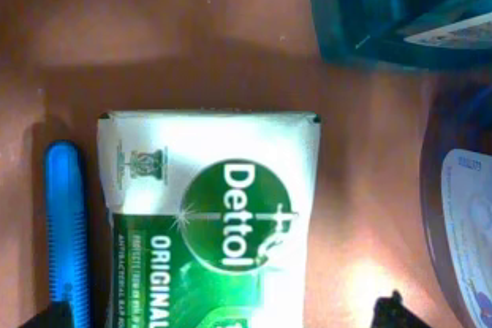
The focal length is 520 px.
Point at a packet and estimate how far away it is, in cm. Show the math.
Pixel: (206, 171)
Edge pixels: (113, 270), (304, 270)
Size in the image = 304 - 113 = 191 px
Real size ≈ 4.8 cm
Depth = focal length · real size / size in the image = 520 · 4.8 / 191 = 13.1 cm
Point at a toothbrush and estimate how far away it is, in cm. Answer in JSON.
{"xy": [62, 164], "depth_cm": 14.0}
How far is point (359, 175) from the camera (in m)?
0.159
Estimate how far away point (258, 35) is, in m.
0.154
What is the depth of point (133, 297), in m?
0.124
